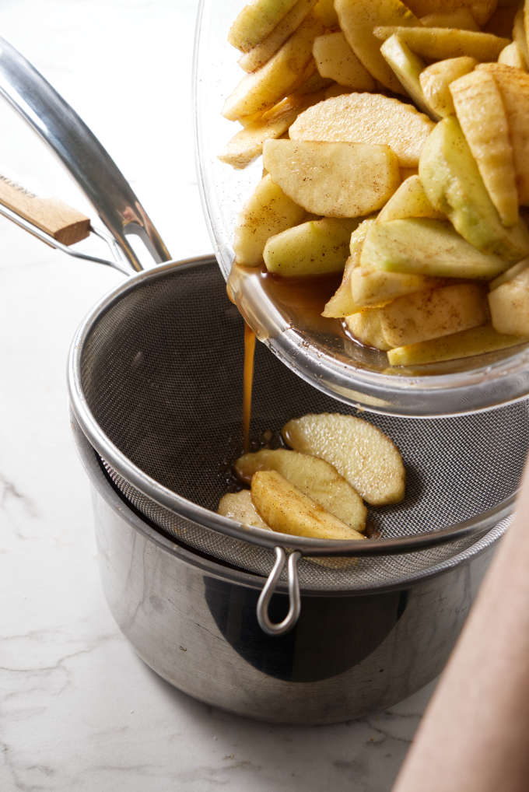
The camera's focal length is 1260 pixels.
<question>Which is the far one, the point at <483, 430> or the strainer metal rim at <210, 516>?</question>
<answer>point at <483, 430></answer>
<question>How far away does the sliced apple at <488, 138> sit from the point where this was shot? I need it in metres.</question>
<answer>0.428</answer>
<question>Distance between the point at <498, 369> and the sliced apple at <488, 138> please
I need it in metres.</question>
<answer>0.082</answer>
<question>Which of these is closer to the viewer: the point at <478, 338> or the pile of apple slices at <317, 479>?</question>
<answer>point at <478, 338></answer>
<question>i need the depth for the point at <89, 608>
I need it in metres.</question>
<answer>0.597</answer>
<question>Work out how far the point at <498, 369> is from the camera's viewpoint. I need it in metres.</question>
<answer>0.453</answer>
